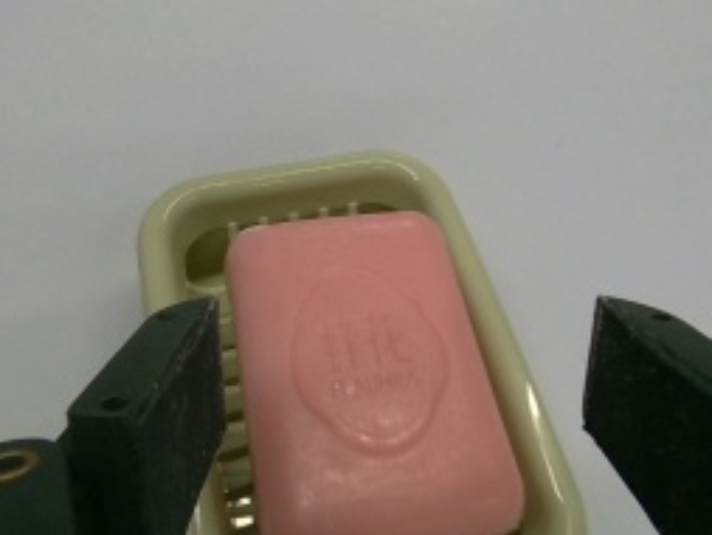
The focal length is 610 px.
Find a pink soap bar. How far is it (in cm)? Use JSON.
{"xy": [386, 485], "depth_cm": 11.9}
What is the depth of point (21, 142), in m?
0.206
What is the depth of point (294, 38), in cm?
24.0
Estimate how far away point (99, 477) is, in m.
0.068
